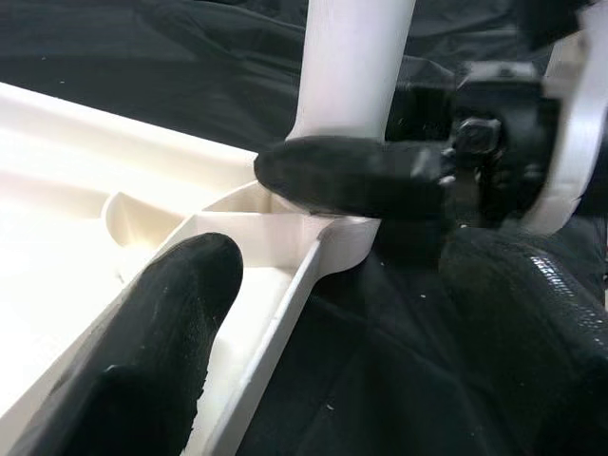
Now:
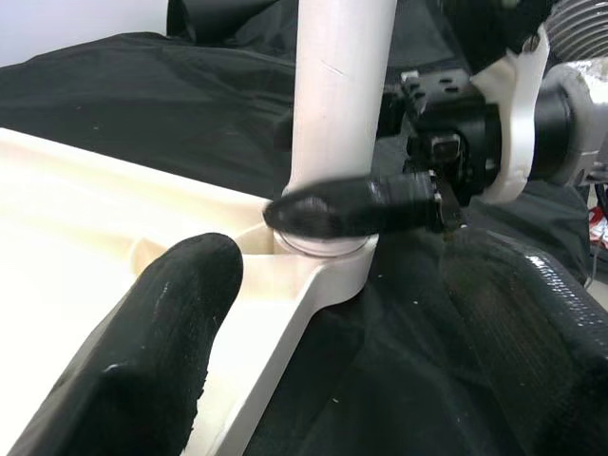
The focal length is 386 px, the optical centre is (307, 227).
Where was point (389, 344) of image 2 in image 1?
[398, 322]
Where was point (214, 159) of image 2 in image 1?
[199, 117]
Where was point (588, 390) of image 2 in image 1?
on the gripper
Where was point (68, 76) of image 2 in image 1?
[31, 19]
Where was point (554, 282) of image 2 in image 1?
on the gripper
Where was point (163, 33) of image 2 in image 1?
out of view
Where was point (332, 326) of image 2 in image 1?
[334, 300]
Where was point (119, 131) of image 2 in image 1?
[90, 82]
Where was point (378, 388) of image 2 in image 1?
[388, 370]
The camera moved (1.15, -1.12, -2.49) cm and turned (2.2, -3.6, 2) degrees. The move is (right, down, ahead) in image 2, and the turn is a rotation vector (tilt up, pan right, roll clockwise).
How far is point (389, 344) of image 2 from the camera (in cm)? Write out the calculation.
In image 1: (398, 322)
Lens distortion: small
Corrected for the turn = (398, 322) rotated by (-2.2, 3.6, -2) degrees = (429, 336)
Shift in x = 429 - 389 = 40 px
Pixels from centre = 429 - 307 = 122 px
Depth = (focal length * move right - pixels from centre * move ahead) / shift = (386 * 1.15 - 122 * (-2.49)) / 40 = (443.9 - (-303.78)) / 40 = 747.68 / 40 = 18.7 cm
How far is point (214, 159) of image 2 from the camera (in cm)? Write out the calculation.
In image 1: (199, 117)
Lens distortion: small
Corrected for the turn = (199, 117) rotated by (-2.2, 3.6, -2) degrees = (222, 138)
Shift in y = 138 - 159 = -21 px
Pixels from centre = 138 - 227 = -89 px
Depth = (focal length * move down - pixels from centre * move ahead) / shift = (386 * (-1.12) - (-89) * (-2.49)) / (-21) = (-432.32 - 221.61) / (-21) = -653.93 / (-21) = 31.1 cm
